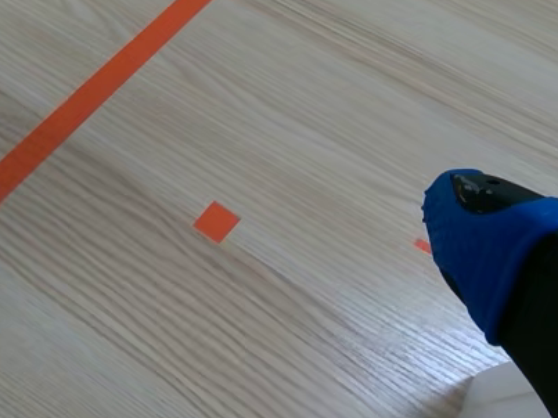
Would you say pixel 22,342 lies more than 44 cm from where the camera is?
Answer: no
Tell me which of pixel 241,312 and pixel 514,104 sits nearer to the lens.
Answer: pixel 241,312
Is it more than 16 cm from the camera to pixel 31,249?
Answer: yes
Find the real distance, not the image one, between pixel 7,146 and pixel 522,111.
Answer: 33.3 cm
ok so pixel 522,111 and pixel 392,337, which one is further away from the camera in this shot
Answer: pixel 522,111
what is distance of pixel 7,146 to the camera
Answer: 31.1 cm
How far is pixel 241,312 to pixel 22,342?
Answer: 11.0 cm
